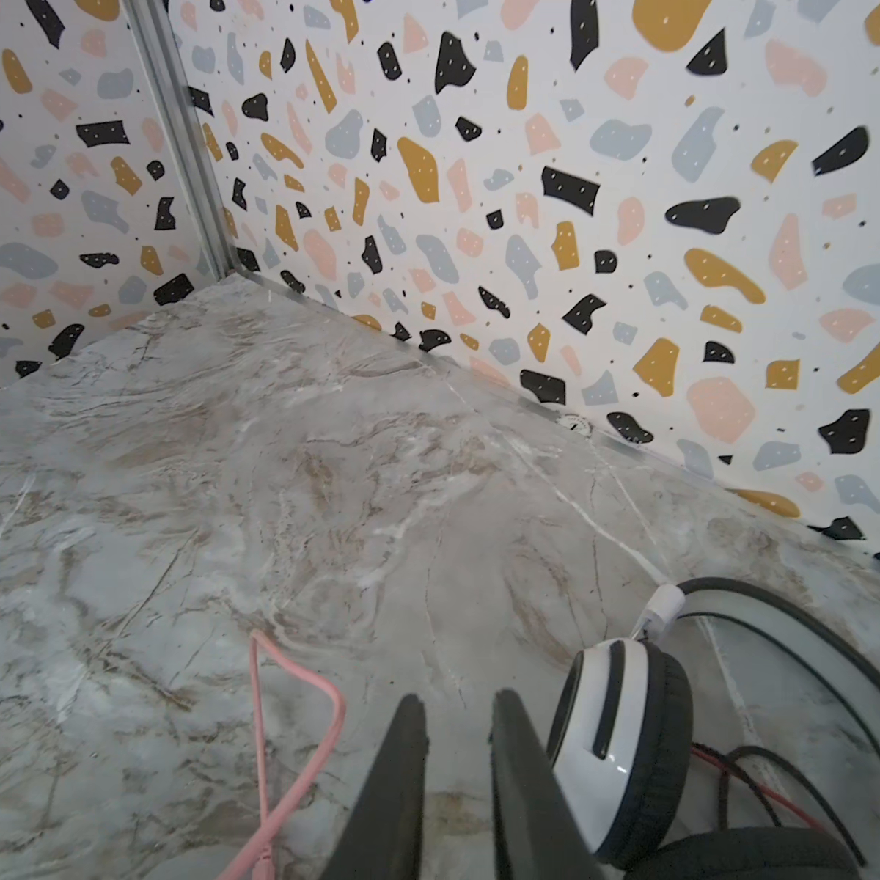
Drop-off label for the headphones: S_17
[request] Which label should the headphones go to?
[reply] The headphones should go to S_17.
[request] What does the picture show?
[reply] White and black headphones and a pink cable lie on a grey marbled surface beside white panels with a colourful terrazzo pattern, with dark gripper fingers at the bottom edge.
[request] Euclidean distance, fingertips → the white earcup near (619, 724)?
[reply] 17.0 cm
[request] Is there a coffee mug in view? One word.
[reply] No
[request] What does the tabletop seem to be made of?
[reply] Marble or a marble-look material
